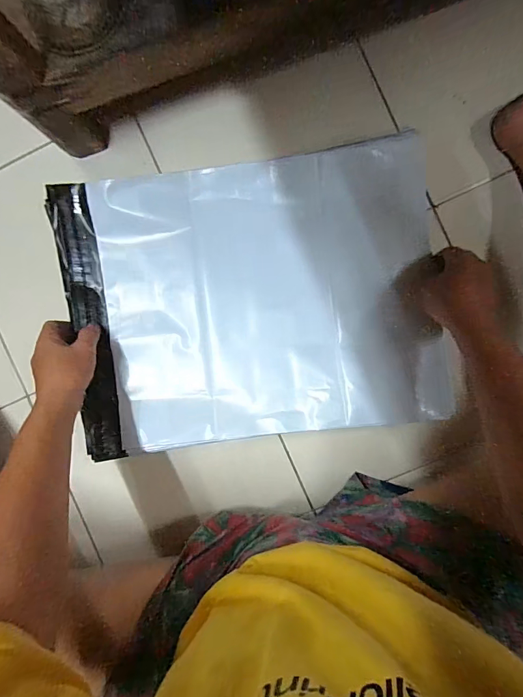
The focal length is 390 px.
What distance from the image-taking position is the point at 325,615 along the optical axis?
0.909 feet

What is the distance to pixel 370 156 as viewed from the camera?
476mm

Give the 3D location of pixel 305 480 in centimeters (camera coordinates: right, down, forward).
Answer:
(5.9, 17.6, 51.9)

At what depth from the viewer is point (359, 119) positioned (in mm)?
515

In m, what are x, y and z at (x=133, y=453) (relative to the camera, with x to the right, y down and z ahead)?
(-0.164, 0.134, 0.497)

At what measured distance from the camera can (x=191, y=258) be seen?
20.22 inches

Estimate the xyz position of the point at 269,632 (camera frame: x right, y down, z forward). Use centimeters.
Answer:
(0.6, 20.2, 27.7)

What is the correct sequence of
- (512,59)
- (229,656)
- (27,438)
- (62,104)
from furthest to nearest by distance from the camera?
(512,59), (62,104), (27,438), (229,656)

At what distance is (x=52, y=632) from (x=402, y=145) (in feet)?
1.967

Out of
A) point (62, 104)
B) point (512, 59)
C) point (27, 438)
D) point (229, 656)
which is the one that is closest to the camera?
point (229, 656)

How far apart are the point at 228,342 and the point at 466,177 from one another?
0.366m

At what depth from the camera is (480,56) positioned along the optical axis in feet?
1.585

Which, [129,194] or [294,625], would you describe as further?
[129,194]

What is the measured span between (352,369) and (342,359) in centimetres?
1.7

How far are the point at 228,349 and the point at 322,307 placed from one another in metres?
0.134

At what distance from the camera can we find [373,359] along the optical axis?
49.6 cm

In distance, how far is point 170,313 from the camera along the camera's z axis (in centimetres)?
51.6

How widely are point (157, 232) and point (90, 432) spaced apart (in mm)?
272

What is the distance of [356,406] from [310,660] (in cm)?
29.5

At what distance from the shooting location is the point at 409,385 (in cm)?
48.0

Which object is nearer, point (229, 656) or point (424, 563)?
point (229, 656)

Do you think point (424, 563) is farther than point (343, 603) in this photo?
Yes

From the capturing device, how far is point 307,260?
0.499 metres
